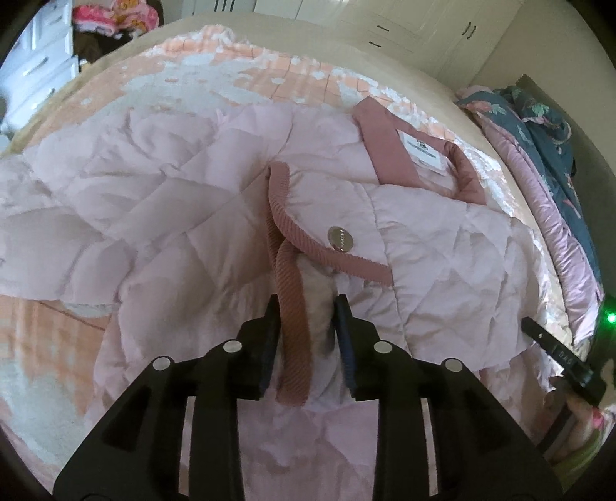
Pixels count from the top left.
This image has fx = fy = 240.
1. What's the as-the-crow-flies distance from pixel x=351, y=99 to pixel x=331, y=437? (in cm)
The 3D distance between pixel x=351, y=99 and pixel x=331, y=437 comes to 45.1 centimetres.
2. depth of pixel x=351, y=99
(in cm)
The z-distance from the camera to pixel x=351, y=99 is 35.7 centimetres.
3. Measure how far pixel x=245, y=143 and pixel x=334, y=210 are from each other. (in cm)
Taking depth into account, pixel x=245, y=143 and pixel x=334, y=210 are 10.6 centimetres apart.
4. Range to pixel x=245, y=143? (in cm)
The distance from the camera to pixel x=245, y=143 is 18.4 centimetres.
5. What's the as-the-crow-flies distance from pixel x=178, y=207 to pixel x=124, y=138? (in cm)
From pixel x=178, y=207 to pixel x=124, y=138 it is 9.5 centimetres.
